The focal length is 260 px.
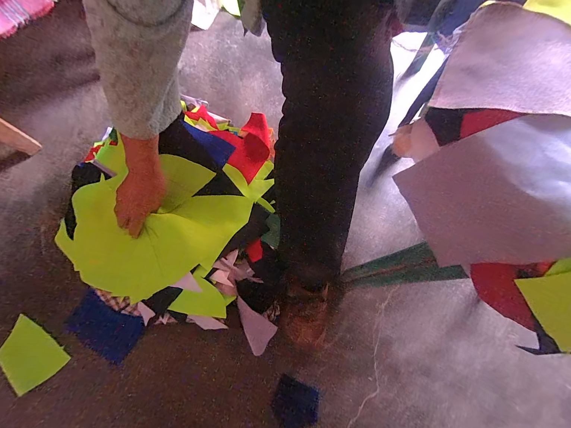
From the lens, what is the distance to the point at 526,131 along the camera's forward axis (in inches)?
6.82

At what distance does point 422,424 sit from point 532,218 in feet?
1.764

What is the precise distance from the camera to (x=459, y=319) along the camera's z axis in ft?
1.829

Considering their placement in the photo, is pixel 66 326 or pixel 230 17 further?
pixel 230 17

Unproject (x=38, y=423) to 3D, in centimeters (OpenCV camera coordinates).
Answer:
(-45.0, 38.3, 47.3)

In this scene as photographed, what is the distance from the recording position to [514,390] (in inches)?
20.54

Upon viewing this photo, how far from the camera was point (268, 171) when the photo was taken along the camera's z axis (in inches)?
22.30

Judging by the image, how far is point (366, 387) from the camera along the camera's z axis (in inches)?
20.79

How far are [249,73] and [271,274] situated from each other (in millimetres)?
555

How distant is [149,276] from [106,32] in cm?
40.7

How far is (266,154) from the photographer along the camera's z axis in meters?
0.572

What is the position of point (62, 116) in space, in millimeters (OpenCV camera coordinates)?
(-588, -257, 681)

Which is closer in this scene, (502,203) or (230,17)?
(502,203)

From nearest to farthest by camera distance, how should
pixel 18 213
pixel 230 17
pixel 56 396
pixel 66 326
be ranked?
pixel 56 396, pixel 66 326, pixel 18 213, pixel 230 17

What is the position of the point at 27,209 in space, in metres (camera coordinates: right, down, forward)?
(-0.613, -0.011, 0.614)

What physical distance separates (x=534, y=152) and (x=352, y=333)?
48.5 cm

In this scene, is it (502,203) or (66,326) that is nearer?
(502,203)

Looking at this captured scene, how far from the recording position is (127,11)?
0.261 m

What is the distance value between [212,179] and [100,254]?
276mm

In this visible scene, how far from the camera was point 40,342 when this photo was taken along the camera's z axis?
20.80 inches

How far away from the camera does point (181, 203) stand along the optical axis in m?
0.514

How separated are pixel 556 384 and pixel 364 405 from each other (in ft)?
1.297

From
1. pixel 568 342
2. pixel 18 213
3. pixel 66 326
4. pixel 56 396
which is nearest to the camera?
pixel 568 342
